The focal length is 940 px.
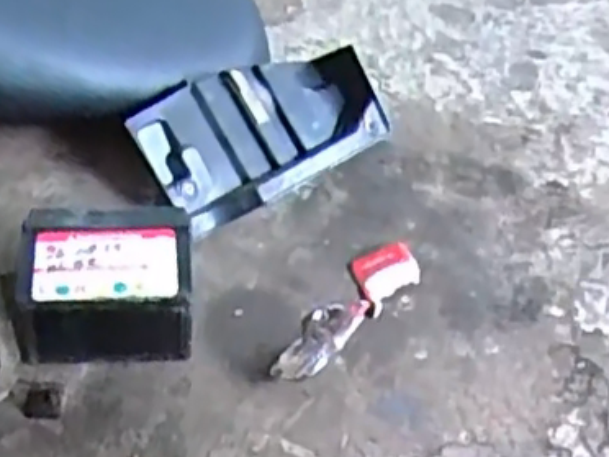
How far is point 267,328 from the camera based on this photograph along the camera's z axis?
655mm

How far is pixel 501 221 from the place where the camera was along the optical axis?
757 mm

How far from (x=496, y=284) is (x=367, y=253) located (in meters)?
0.10

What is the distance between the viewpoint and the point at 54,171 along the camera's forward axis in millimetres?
735

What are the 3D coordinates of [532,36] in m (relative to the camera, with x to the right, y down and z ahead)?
(0.223, -0.187, 0.928)

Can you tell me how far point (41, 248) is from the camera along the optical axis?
1.965 feet

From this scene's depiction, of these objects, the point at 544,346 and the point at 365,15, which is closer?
the point at 544,346

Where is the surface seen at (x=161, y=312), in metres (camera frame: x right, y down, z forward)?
(-0.091, 0.053, 0.591)

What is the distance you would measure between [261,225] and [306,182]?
6.1 cm

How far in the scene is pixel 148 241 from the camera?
612mm

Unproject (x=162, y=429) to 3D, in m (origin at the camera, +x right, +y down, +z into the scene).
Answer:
(-0.091, 0.129, 0.594)

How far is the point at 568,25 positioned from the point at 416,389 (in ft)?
1.56

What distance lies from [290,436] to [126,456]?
0.10 m

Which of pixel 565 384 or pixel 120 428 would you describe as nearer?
pixel 120 428

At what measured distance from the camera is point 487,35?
91.5 cm

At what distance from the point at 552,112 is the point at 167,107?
0.35 m

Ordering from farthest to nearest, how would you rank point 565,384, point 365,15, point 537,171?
point 365,15 → point 537,171 → point 565,384

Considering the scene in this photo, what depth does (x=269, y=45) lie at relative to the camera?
889 millimetres

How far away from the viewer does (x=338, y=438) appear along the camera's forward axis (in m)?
0.60

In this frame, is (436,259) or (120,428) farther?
(436,259)

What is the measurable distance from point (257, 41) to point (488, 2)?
251mm

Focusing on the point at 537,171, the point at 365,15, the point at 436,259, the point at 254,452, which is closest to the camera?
the point at 254,452

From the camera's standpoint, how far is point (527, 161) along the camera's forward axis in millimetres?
802
